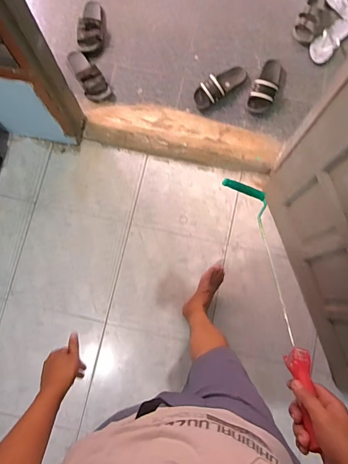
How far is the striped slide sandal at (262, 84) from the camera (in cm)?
149.7
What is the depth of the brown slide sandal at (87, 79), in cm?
150.3
